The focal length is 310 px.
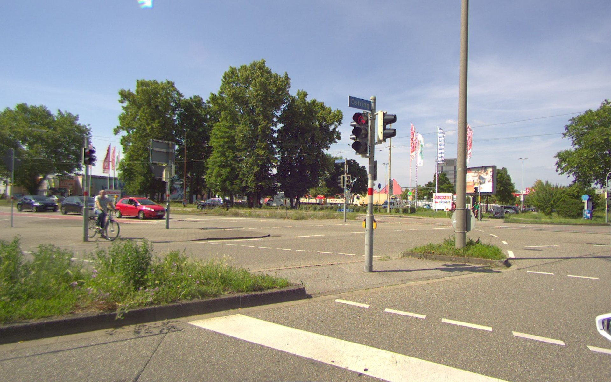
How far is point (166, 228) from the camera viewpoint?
49.4ft

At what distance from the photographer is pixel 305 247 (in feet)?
30.8

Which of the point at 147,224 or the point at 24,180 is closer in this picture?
the point at 147,224

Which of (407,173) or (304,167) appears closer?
(407,173)

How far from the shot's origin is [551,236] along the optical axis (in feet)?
42.7

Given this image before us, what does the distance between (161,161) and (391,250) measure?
1266 cm

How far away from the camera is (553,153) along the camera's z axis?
37.9 m

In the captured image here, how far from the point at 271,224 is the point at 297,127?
34.6 metres

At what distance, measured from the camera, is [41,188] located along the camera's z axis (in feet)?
242

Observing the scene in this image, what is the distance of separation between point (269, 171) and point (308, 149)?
9.64 metres

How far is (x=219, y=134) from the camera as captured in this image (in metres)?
51.6

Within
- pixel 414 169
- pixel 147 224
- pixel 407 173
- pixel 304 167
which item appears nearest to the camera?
pixel 147 224

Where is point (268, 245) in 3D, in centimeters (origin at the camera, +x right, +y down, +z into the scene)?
(-120, 156, 962)

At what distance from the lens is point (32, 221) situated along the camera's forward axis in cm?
1710

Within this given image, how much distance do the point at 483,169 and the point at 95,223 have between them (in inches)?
1341

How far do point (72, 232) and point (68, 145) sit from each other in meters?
81.1

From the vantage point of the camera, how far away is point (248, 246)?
9.73 meters

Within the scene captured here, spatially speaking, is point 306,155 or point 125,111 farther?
point 125,111

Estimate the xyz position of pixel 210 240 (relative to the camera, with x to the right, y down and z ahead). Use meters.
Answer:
(-3.45, 1.61, 11.12)

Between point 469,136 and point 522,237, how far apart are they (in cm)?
3053

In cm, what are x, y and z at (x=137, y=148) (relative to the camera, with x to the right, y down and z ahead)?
(-3413, -859, 6293)

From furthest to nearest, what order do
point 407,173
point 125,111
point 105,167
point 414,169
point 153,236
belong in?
1. point 105,167
2. point 125,111
3. point 414,169
4. point 407,173
5. point 153,236

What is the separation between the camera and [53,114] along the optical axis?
75.0 m
